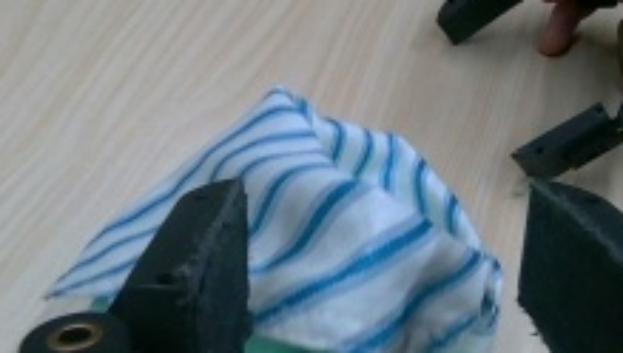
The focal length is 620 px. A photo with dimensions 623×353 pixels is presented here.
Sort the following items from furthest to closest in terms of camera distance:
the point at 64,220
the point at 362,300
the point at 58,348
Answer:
the point at 64,220 → the point at 362,300 → the point at 58,348

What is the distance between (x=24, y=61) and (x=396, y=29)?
17.5 centimetres

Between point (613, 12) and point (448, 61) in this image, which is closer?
point (448, 61)

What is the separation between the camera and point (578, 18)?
12.02 inches

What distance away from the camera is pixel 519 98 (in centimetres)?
29.5

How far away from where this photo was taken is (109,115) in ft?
0.850

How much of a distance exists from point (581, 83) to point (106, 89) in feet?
0.744

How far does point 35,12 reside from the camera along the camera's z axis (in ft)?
0.957

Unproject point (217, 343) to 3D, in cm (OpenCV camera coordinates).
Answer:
(-1.2, 2.2, 8.2)

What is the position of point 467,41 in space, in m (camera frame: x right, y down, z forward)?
(0.081, -0.069, 0.315)

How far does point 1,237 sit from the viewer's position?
22.1 cm

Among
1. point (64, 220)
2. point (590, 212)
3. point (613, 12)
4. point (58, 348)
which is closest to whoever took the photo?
point (58, 348)

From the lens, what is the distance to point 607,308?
77 mm

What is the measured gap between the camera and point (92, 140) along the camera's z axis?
250 millimetres

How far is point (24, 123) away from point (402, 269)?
192mm

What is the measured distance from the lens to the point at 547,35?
0.312m

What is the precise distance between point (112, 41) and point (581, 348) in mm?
255

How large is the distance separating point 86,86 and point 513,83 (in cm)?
19.8

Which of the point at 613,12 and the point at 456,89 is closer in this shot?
the point at 456,89

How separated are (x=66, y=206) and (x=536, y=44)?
240 mm

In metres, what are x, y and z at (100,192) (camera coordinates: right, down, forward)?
(-0.079, 0.006, 0.236)

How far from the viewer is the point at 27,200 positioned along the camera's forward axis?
0.231 metres

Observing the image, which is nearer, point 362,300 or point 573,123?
point 362,300
